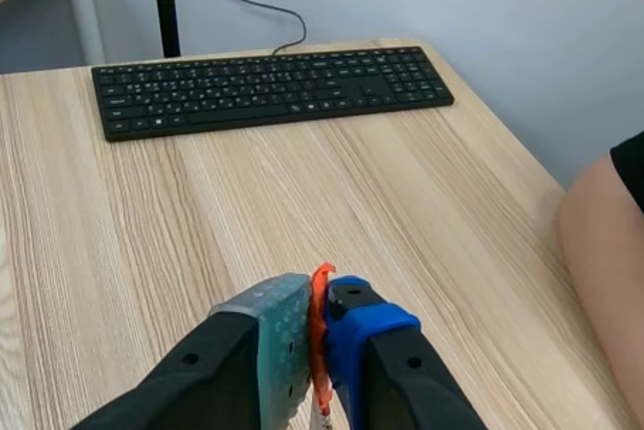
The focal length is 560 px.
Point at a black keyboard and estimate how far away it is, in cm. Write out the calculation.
Position in the image: (273, 87)
Edge pixels: (99, 104), (439, 76)
Apparent span = sqrt((439 - 99)^2 + (104 - 76)^2) = 341 px
True span ≈ 40.6 cm
Depth = focal length * true span / apparent span = 560 * 40.6 / 341 = 66.7 cm
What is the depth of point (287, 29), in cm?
84.8
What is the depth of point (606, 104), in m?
0.74
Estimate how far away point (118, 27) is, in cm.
93.5
